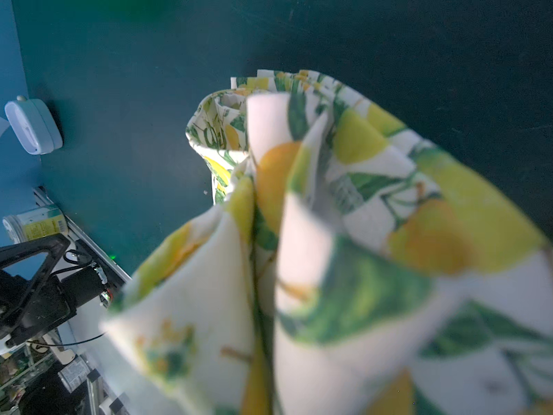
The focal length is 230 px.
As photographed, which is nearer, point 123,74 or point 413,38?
point 413,38

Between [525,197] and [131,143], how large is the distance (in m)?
0.40

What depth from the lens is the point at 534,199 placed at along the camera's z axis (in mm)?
152

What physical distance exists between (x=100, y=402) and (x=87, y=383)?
0.09 meters

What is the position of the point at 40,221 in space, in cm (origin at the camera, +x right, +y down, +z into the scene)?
(-53.9, 2.9, 49.6)

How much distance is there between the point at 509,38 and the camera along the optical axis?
13.6 centimetres

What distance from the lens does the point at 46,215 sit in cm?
50.6

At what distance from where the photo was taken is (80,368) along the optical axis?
2.504ft

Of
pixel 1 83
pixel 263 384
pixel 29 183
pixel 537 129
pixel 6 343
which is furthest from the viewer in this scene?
pixel 29 183

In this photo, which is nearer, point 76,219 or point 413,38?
point 413,38

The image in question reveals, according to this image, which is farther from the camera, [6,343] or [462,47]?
[6,343]

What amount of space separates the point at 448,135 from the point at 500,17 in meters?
0.06

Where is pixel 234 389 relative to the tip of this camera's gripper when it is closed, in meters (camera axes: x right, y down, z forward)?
(-0.005, -0.008, -0.041)

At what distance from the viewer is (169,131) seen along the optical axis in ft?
0.90

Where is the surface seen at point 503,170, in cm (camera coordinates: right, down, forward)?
(14.2, -2.2, 15.5)

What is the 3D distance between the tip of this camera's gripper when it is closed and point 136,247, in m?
0.39

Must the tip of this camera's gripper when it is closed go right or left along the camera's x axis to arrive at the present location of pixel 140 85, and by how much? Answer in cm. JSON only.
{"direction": "left", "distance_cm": 16.6}

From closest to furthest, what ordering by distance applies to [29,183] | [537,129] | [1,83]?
[537,129]
[1,83]
[29,183]

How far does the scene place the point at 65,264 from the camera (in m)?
0.51

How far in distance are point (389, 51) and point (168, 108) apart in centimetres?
23.0

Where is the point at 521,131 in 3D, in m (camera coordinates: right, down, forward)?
(0.144, -0.042, 0.145)

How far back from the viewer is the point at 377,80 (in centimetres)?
16.9

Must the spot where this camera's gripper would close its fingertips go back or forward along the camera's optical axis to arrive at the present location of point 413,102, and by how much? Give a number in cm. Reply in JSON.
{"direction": "forward", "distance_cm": 6.7}

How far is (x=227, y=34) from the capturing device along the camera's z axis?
0.21 meters

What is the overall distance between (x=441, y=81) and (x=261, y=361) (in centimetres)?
18.3

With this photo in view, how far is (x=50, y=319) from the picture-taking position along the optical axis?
0.40 meters

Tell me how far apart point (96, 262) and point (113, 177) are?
24.7cm
